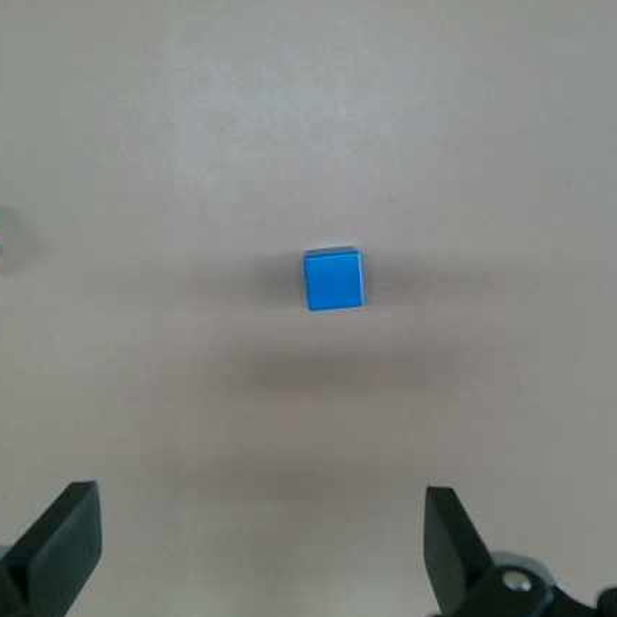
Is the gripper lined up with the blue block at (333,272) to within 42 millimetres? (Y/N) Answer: N
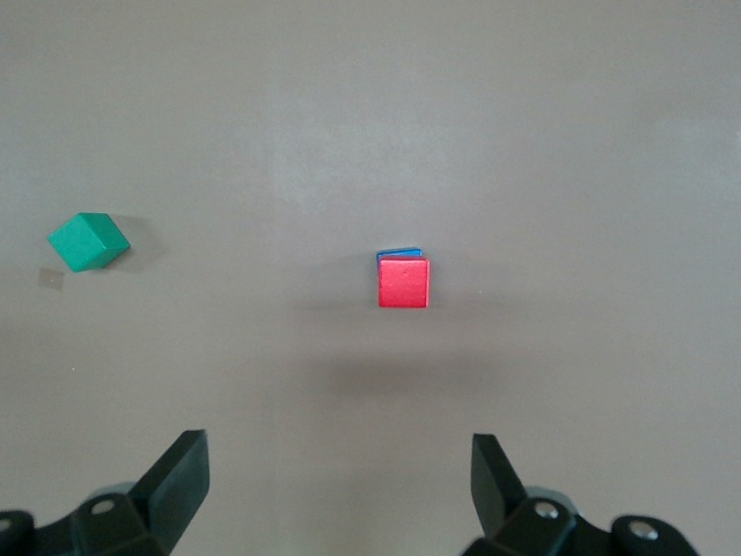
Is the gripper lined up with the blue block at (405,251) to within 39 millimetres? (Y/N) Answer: N
